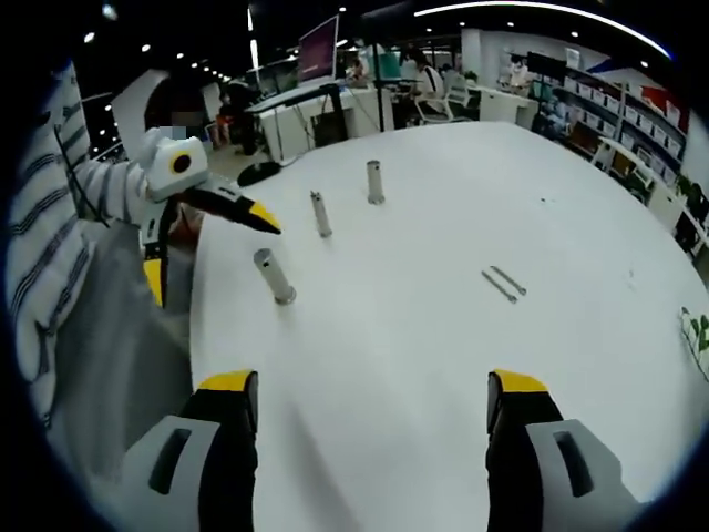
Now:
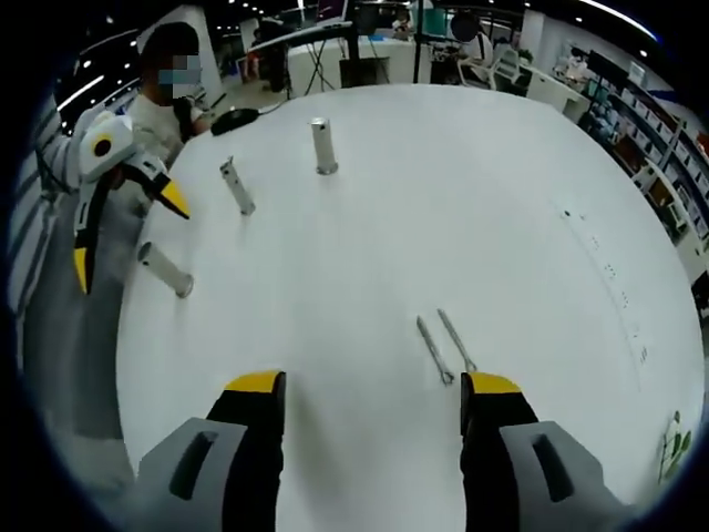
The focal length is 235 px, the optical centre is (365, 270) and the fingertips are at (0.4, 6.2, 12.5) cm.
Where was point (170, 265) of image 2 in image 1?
[279, 271]
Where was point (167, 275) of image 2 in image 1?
[276, 281]
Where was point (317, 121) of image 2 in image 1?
[372, 163]
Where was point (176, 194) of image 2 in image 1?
[265, 213]
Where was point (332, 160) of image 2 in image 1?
[380, 192]
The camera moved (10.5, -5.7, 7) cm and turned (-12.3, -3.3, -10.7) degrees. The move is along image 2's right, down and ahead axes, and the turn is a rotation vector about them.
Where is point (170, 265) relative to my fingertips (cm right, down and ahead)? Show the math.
In image 1: (279, 271)
Lens distortion: too large to triangulate
Depth ≈ 15.9 cm
Right of the camera ≈ -17.9 cm
Down from the camera ≈ -0.5 cm
Offset = (right, down, depth) − fingertips = (-17.9, -0.5, 15.9) − (0.4, 6.2, 12.5) = (-18.3, -6.7, 3.4) cm
Is that point where the fingertips would close? no
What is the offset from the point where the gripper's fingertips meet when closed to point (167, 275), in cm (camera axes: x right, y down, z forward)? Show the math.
In image 1: (276, 281)
Lens distortion: too large to triangulate
Depth ≈ 15.4 cm
Right of the camera ≈ -17.6 cm
Down from the camera ≈ 0.4 cm
Offset = (right, down, depth) − fingertips = (-17.6, 0.4, 15.4) − (0.4, 6.2, 12.5) = (-18.0, -5.8, 2.9) cm
Is that point where the fingertips would close? no
